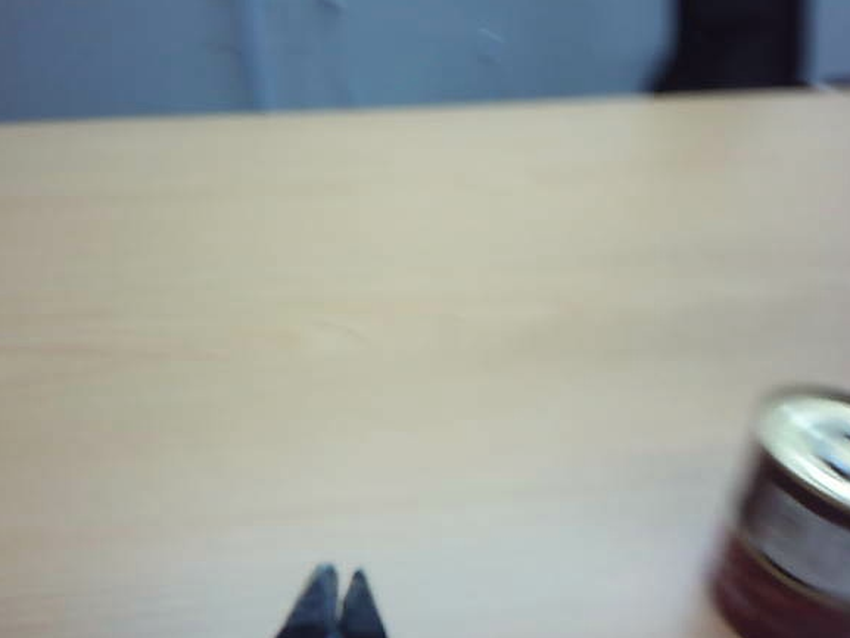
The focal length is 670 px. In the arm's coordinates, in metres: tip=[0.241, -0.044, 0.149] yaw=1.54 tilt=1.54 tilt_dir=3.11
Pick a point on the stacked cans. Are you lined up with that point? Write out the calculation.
Stacked cans: at (803, 525)
Going straight down, the gripper lands: below the image
Gap right in the image: about 0.126 m
Gap up in the image: about 0.081 m
Image right, in the arm's axes = (cos(yaw), sin(yaw)) = (cos(1.54), sin(1.54)) = (0.031, 1.000)
Image up, in the arm's axes = (-sin(yaw), cos(yaw)) = (-1.000, 0.031)
Move = gap right * image right + gap up * image up = 0.126 * (0.031, 1.000) + 0.081 * (-1.000, 0.031) = (-0.077, 0.129) m
New position = tip + move = (0.241, -0.044) + (-0.077, 0.129) = (0.164, 0.085) m
Distance to move = sqrt((-0.077)^2 + 0.129^2) = 0.150 m
Lined up (within 0.02 m)? 0.150 >= 0.02, so no
